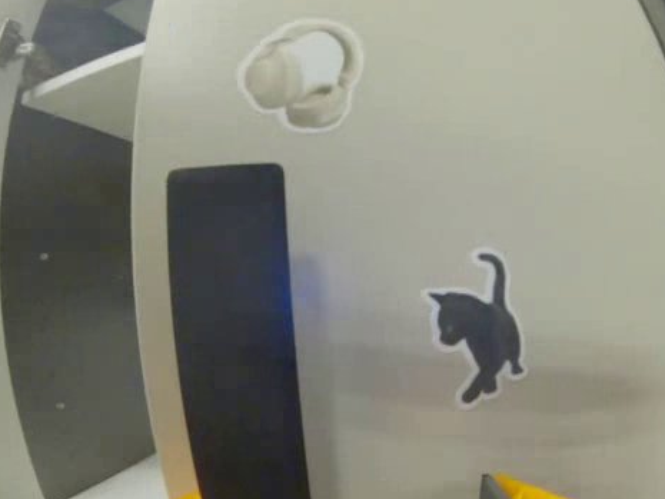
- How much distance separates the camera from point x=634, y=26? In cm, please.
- ~16.7 cm.
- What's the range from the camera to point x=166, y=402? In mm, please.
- ~140 mm.
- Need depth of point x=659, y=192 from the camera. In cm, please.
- ~15.7 cm.
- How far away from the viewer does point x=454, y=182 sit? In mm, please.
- ~155 mm.
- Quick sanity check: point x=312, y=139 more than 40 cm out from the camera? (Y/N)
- N.
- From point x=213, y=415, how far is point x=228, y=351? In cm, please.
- ~2.0 cm.
